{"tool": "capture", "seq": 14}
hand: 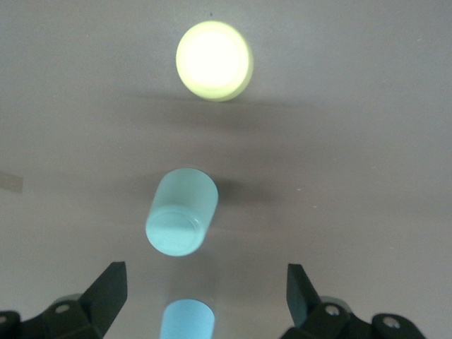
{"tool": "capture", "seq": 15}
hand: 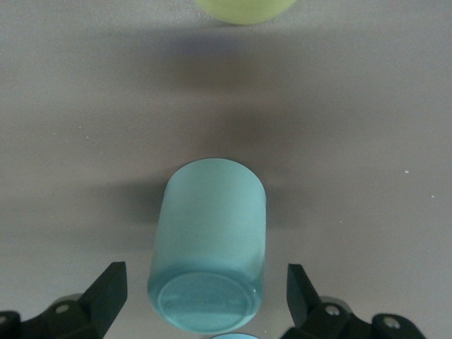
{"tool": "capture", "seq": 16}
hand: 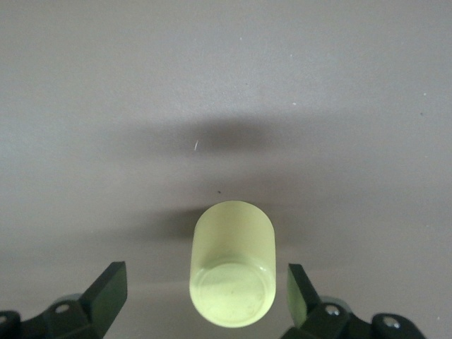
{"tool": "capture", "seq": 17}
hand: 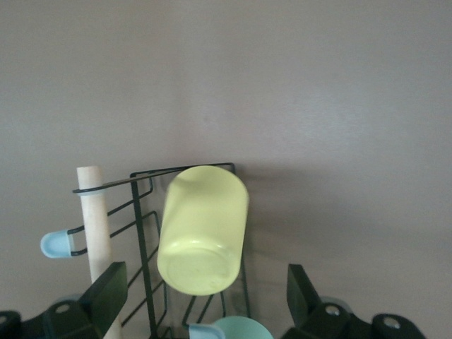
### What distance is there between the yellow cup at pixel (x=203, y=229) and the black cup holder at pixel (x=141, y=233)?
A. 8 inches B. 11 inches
A

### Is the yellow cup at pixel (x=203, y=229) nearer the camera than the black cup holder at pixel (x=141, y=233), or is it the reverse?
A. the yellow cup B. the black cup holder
A

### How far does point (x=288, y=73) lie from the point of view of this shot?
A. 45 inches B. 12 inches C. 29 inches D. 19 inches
B

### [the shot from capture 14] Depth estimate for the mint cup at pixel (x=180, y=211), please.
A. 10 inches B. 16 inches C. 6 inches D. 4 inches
A

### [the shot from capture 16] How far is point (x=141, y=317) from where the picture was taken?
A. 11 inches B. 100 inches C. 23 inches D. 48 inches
A

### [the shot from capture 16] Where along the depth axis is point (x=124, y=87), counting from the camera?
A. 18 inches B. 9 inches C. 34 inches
B

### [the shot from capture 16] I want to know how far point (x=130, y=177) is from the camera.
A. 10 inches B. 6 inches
A

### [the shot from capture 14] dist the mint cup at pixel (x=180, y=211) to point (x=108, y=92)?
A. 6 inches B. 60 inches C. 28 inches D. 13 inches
A

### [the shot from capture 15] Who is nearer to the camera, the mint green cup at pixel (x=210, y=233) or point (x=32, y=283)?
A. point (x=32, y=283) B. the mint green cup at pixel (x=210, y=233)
B

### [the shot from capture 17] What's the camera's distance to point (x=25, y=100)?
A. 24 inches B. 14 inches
B

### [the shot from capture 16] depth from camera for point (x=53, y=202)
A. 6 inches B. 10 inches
B

